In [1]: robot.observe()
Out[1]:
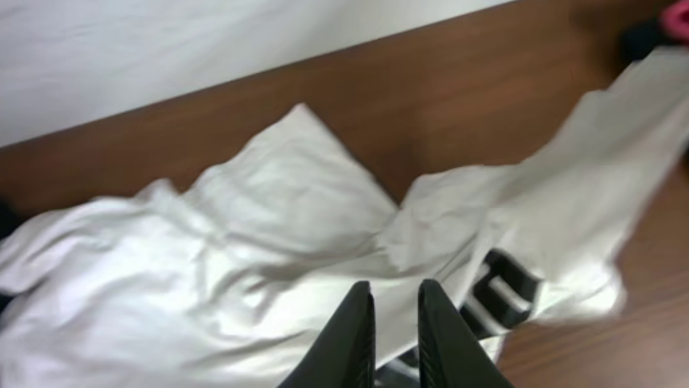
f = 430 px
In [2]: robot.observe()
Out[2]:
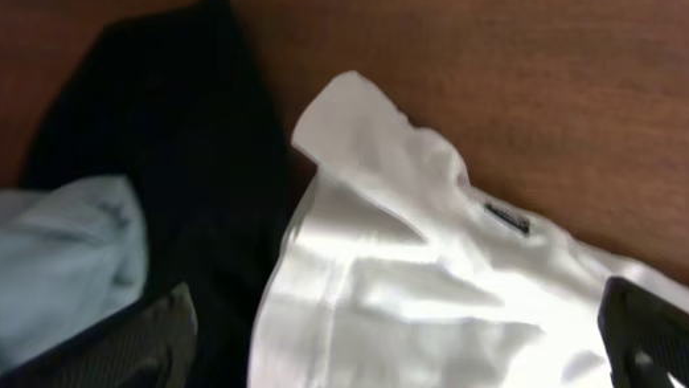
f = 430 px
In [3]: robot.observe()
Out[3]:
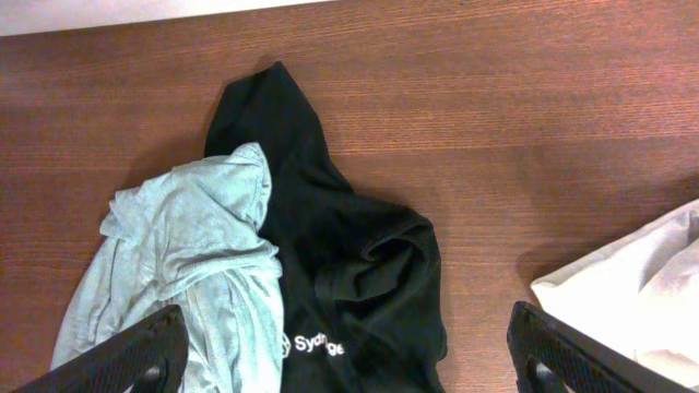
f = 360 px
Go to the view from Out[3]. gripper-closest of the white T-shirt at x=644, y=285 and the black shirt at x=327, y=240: the black shirt
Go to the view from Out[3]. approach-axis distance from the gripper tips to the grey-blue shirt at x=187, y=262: 17 centimetres
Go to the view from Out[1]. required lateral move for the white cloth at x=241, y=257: left
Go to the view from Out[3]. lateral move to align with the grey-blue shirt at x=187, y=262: 14 centimetres left
